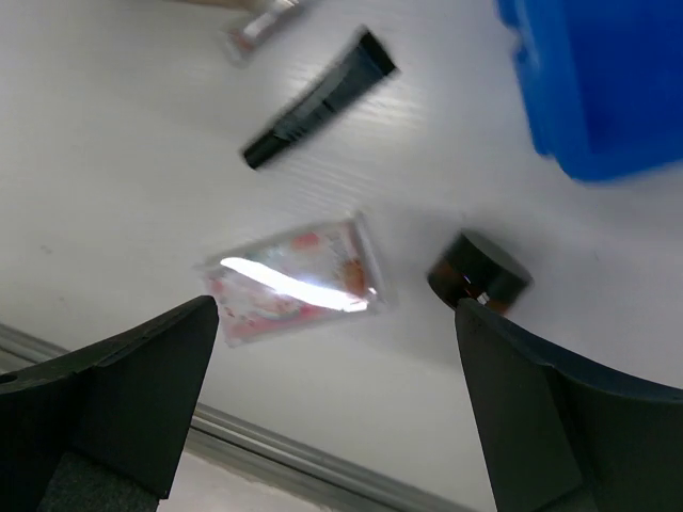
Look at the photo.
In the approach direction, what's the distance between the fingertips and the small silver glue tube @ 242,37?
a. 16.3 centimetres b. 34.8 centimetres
a

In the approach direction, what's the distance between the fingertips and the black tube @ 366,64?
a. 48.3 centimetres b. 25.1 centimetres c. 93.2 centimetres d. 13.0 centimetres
d

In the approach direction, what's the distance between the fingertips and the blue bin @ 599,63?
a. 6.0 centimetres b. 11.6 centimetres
b

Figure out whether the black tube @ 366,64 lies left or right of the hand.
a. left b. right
b

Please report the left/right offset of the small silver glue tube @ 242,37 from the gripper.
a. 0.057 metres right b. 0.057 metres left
b

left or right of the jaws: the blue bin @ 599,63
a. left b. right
b

